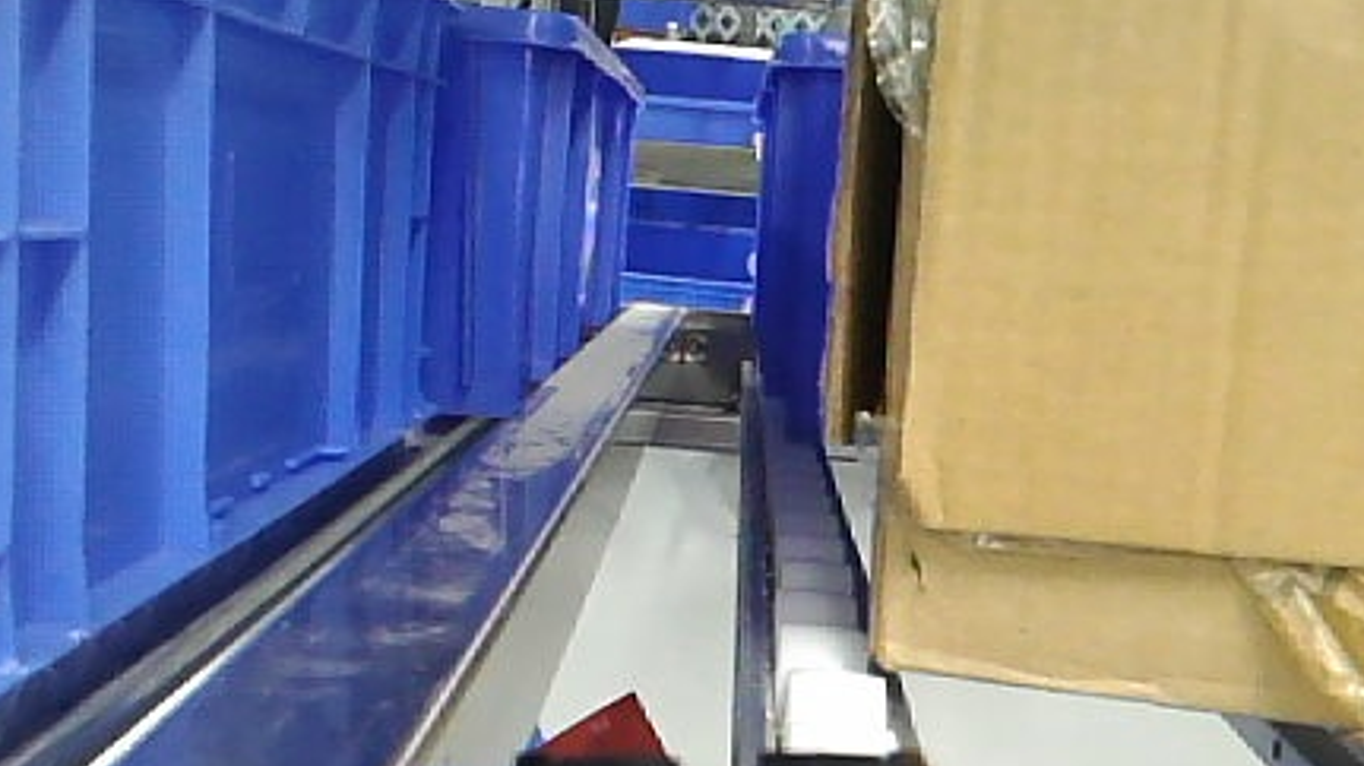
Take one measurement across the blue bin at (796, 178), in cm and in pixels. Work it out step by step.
True size ≈ 15.5 cm
Edge pixels: (782, 402), (805, 36)
Size in the image = sqrt((805 - 782)^2 + (402 - 36)^2) = 367 px
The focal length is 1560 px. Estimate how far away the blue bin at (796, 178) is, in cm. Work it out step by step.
Distance = focal length * true size / size in the image = 1560 * 15.5 / 367 = 65.9 cm
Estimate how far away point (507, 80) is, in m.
0.617
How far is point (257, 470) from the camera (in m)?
0.431
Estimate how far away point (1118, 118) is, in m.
0.309
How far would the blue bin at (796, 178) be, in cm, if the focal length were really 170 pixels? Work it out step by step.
Distance = focal length * true size / size in the image = 170 * 15.5 / 367 = 7.2 cm
